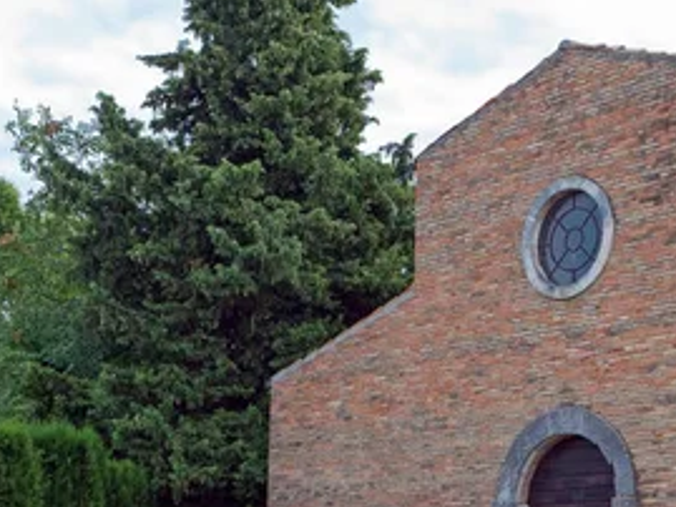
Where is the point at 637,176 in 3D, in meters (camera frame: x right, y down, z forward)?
(3.40, -0.87, 18.36)

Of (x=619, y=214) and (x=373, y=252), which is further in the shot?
(x=373, y=252)

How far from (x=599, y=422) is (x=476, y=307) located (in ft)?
8.25

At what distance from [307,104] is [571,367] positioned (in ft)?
24.3

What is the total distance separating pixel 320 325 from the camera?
23450mm

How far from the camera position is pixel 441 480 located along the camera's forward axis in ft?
65.6

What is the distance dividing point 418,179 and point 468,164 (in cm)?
89

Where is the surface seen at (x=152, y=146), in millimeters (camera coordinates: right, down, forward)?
(-2779, -1595, 23867)

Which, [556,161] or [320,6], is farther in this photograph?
[320,6]

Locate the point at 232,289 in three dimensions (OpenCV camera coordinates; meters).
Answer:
(-1.52, 0.52, 22.88)

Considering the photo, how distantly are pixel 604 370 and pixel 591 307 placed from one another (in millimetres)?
759

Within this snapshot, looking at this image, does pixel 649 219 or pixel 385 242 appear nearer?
pixel 649 219

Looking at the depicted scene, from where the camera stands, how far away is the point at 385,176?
2489cm

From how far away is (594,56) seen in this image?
62.9 feet

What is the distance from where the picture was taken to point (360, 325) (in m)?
21.4

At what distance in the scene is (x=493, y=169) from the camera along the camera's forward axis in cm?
2017

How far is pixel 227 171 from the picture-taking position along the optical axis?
23183 millimetres

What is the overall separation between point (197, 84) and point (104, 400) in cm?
510

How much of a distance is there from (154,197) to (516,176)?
6276mm

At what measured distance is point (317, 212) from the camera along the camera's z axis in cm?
2339

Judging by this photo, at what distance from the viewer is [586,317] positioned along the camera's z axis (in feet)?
60.8
